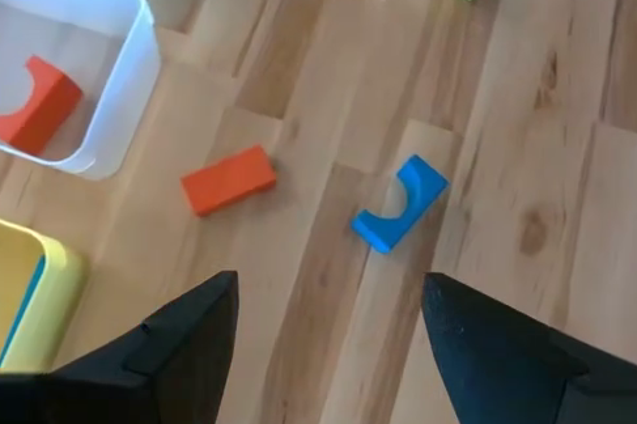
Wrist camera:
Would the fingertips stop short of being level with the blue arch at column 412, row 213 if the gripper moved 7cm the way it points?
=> yes
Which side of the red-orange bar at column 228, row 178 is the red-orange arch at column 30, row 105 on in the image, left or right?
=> left
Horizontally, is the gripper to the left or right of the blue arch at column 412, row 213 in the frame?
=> left
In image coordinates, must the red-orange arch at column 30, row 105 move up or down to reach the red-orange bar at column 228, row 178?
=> down
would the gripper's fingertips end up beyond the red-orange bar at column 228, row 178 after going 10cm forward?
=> no
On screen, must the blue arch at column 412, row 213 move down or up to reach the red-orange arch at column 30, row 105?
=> up
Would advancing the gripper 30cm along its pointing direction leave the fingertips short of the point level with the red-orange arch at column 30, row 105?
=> no
